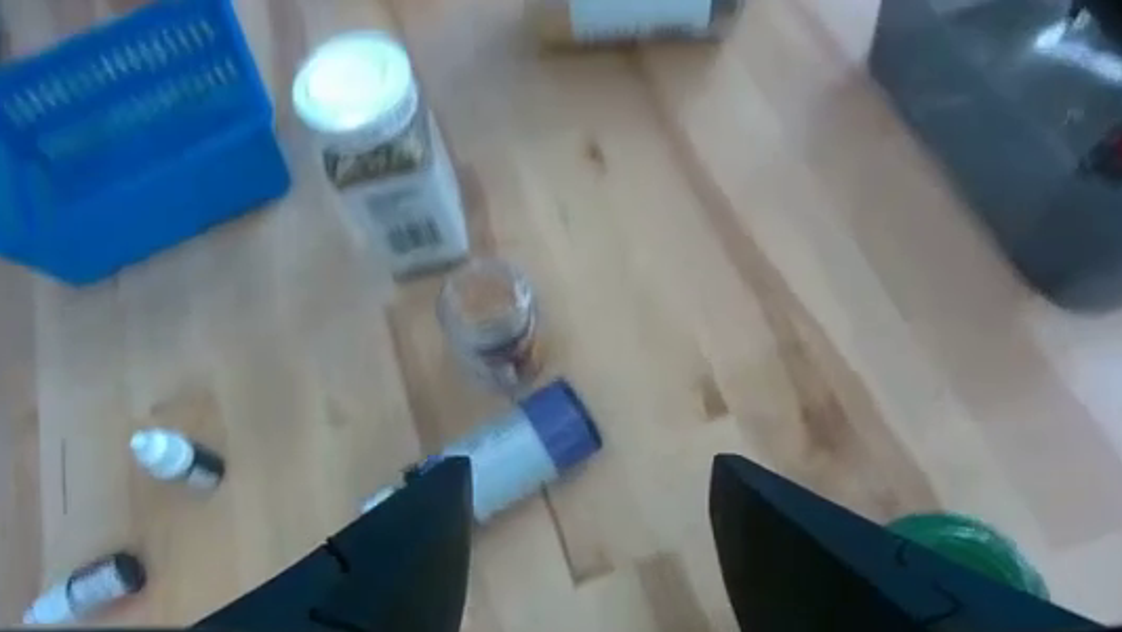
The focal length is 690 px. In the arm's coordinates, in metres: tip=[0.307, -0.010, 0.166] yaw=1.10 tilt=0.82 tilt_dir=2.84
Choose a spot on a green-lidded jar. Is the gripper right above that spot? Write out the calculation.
Green-lidded jar: at (954, 536)
Where the gripper would land: (649, 619)
Error right in the image ≈ 0.079 m
Error up in the image ≈ 0.006 m
Image right, in the arm's axes = (cos(yaw), sin(yaw)) = (cos(1.10), sin(1.10)) = (0.454, 0.891)
Image up, in the arm's axes = (-sin(yaw), cos(yaw)) = (-0.891, 0.454)
Move = error right × image right + error up × image up = 0.079 × (0.454, 0.891) + 0.006 × (-0.891, 0.454) = (0.031, 0.073) m
Goal = tip + move = (0.307, -0.010) + (0.031, 0.073) = (0.338, 0.063) m
Distance to move = √(0.031² + 0.073²) = 0.079 m
Lined up (within 0.02 m)? 0.079 ≥ 0.02, so no
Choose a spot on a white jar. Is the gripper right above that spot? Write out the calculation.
White jar: at (356, 87)
Where the gripper would land: (649, 619)
Error right in the image ≈ -0.090 m
Error up in the image ≈ 0.170 m
Image right, in the arm's axes = (cos(yaw), sin(yaw)) = (cos(1.10), sin(1.10)) = (0.454, 0.891)
Image up, in the arm's axes = (-sin(yaw), cos(yaw)) = (-0.891, 0.454)
Move = error right × image right + error up × image up = -0.090 × (0.454, 0.891) + 0.170 × (-0.891, 0.454) = (-0.192, -0.003) m
Goal = tip + move = (0.307, -0.010) + (-0.192, -0.003) = (0.115, -0.013) m
Distance to move = √((-0.192)² + (-0.003)²) = 0.192 m
Lined up (within 0.02 m)? 0.192 ≥ 0.02, so no
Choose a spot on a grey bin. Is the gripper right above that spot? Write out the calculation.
Grey bin: at (1030, 49)
Where the gripper would land: (649, 619)
Error right in the image ≈ 0.210 m
Error up in the image ≈ 0.272 m
Image right, in the arm's axes = (cos(yaw), sin(yaw)) = (cos(1.10), sin(1.10)) = (0.454, 0.891)
Image up, in the arm's axes = (-sin(yaw), cos(yaw)) = (-0.891, 0.454)
Move = error right × image right + error up × image up = 0.210 × (0.454, 0.891) + 0.272 × (-0.891, 0.454) = (-0.147, 0.311) m
Goal = tip + move = (0.307, -0.010) + (-0.147, 0.311) = (0.160, 0.301) m
Distance to move = √((-0.147)² + 0.311²) = 0.344 m
Lined up (within 0.02 m)? 0.344 ≥ 0.02, so no
